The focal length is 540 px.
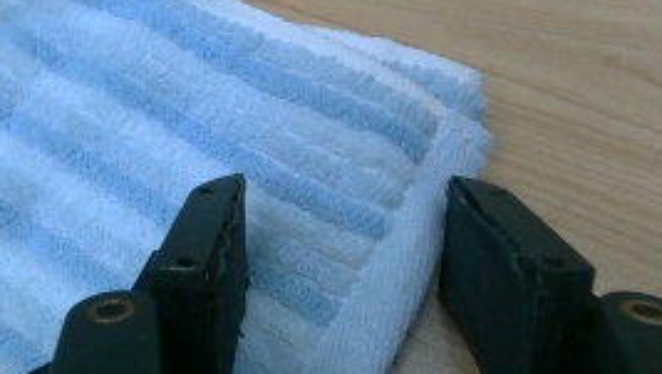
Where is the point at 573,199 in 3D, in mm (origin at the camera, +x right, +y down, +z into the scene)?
(52, 3, 119)

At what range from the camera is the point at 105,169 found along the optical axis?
112mm

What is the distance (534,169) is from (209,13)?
82mm

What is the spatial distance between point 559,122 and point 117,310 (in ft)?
0.348

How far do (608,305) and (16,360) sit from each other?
3.81 inches

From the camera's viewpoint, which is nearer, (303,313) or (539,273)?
(539,273)

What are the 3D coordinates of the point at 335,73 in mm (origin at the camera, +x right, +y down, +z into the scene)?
(1, -24, 114)

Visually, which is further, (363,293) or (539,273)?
(363,293)

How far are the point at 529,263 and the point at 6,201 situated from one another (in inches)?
4.03

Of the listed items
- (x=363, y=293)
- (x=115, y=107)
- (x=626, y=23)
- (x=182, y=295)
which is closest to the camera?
(x=182, y=295)

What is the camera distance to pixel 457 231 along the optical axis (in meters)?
0.093

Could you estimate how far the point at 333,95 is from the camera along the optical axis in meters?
0.112

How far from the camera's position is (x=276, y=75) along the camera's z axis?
0.116 meters

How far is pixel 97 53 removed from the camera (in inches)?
4.84

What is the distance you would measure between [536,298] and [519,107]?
74 mm

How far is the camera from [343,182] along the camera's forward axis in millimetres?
104

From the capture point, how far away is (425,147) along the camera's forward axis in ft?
0.345

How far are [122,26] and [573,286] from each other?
0.357 ft

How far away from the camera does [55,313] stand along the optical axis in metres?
0.098

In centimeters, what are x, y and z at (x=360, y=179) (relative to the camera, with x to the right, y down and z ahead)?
(0.6, -0.1, 10.4)

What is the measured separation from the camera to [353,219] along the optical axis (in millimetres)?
101

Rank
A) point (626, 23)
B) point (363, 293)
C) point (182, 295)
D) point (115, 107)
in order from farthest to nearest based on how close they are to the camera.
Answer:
point (626, 23)
point (115, 107)
point (363, 293)
point (182, 295)

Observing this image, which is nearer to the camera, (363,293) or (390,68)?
(363,293)
